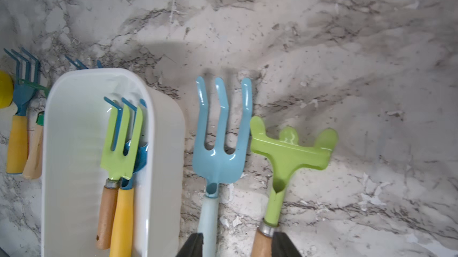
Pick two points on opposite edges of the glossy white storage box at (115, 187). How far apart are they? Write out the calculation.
Actual size ≈ 16.3 cm
Edges: (42, 184), (181, 190)
Size in pixels = sqrt((181 - 42)^2 + (190 - 184)^2) = 139 px
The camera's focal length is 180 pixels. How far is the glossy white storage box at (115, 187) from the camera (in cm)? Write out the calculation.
Distance from the camera = focal length * actual size / size in pixels = 180 * 16.3 / 139 = 21.1 cm
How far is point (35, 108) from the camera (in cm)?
32.2
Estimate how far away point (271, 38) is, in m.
0.176
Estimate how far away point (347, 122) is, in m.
0.156
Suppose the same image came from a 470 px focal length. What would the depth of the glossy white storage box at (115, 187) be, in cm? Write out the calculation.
Distance from the camera = focal length * actual size / size in pixels = 470 * 16.3 / 139 = 55.1 cm
